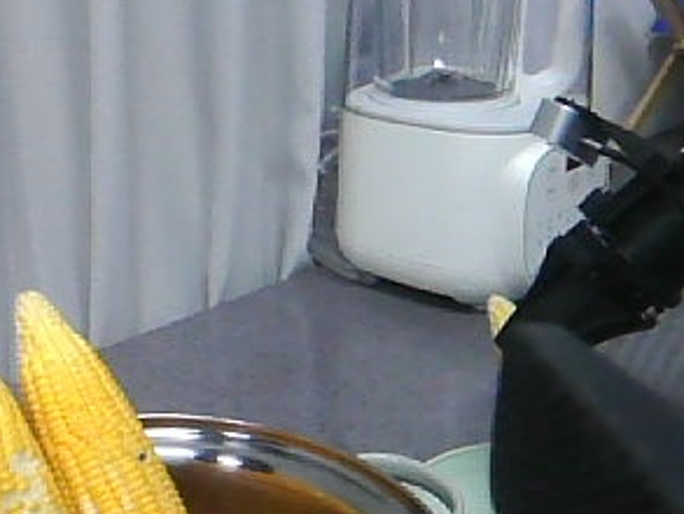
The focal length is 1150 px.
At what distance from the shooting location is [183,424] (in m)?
0.564

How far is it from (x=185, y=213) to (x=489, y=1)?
0.325 meters

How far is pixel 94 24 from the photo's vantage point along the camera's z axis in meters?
0.843

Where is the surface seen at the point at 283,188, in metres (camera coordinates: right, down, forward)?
(-0.053, -0.063, 1.064)

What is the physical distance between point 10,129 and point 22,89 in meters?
0.031

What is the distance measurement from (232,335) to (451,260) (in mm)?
197

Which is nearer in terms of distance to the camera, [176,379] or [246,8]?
[176,379]

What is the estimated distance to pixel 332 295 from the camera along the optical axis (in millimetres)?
1062

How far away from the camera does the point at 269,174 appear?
3.429 ft

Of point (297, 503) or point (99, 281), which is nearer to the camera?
point (297, 503)

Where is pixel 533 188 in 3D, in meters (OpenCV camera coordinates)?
(0.155, -0.058, 0.979)

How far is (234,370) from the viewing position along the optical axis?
3.008 feet

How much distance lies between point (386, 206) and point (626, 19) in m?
0.595

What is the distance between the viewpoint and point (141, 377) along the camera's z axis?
0.900 meters

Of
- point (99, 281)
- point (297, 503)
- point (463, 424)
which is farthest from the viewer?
point (99, 281)

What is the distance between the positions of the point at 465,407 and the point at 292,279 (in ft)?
0.874

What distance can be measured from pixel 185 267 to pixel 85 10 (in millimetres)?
260

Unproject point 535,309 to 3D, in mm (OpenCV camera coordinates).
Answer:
(106, 28, 675)

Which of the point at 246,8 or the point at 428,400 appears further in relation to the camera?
the point at 246,8

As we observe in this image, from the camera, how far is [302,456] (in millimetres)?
546

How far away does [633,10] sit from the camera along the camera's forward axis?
1.481m

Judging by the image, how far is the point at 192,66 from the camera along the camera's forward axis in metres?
0.947

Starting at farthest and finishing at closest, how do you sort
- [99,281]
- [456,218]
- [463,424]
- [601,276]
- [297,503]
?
[456,218], [99,281], [463,424], [601,276], [297,503]
